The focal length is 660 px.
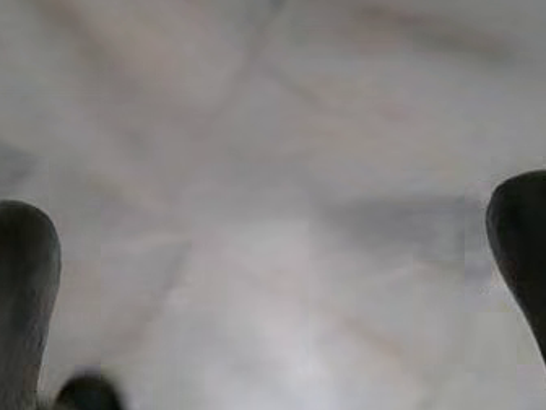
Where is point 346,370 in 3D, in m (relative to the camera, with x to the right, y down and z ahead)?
(0.066, 0.151, 0.602)

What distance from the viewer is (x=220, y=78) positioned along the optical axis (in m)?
0.661

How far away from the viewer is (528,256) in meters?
0.094

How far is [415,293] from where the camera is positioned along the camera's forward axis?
62.9 centimetres

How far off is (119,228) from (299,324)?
0.189 metres

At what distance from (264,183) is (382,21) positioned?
0.259 meters

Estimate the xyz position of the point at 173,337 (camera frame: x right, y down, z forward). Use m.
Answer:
(-0.091, 0.120, 0.584)

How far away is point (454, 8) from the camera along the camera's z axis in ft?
2.647

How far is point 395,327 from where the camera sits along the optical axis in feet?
2.029

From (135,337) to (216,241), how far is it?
11.5 cm

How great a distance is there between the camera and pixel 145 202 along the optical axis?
0.612 metres

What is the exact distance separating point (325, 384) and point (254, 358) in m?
0.069

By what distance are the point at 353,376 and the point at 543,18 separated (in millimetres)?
509

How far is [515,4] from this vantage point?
83.1cm

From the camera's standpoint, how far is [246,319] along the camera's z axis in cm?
59.8

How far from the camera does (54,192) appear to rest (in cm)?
60.5

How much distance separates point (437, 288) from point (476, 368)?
8.0 cm

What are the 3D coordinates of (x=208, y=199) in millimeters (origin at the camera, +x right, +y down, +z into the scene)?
(-62, -5, 621)

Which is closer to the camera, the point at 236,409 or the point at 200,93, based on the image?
the point at 236,409
